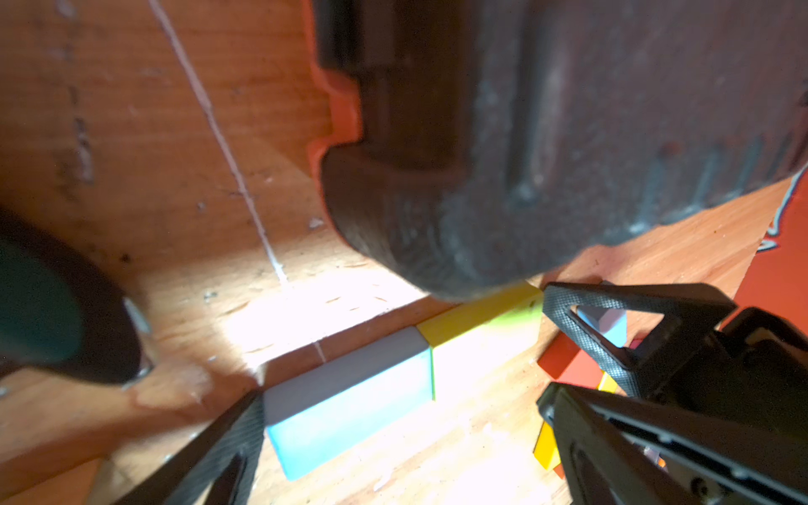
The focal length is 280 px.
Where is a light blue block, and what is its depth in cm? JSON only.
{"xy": [326, 409], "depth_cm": 9.1}
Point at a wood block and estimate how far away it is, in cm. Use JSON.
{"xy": [486, 330], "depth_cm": 11.7}
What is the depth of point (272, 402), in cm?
8.9
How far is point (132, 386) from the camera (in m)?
0.074
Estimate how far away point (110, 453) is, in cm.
7.7
